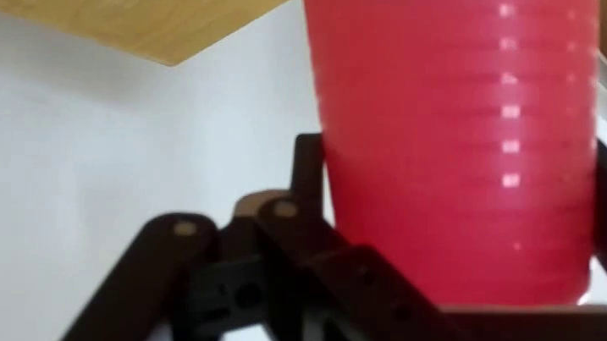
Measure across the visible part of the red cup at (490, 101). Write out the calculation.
Physical size ≈ 6.0 cm
Endpoints: (318, 101), (594, 101)
Size in pixels = 594 - 318 = 276 px
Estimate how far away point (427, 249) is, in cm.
13.0
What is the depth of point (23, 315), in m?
0.344
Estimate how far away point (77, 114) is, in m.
0.404
